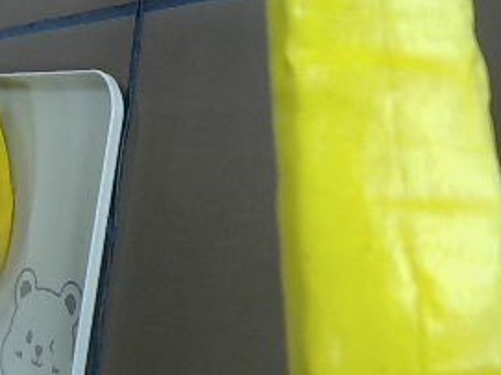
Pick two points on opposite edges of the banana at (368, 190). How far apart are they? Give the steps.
Actual size ≈ 3.1 cm
Edges: (278, 199), (500, 179)
Apparent size = √((500 − 278)² + (199 − 179)²) = 223 px
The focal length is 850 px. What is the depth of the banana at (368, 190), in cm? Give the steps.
Depth = focal length × actual size / apparent size = 850 × 3.1 / 223 = 11.8 cm
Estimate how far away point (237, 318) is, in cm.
50.4
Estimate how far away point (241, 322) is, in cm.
50.1
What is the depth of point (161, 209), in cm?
57.1
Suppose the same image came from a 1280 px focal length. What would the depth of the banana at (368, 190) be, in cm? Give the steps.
Depth = focal length × actual size / apparent size = 1280 × 3.1 / 223 = 17.8 cm
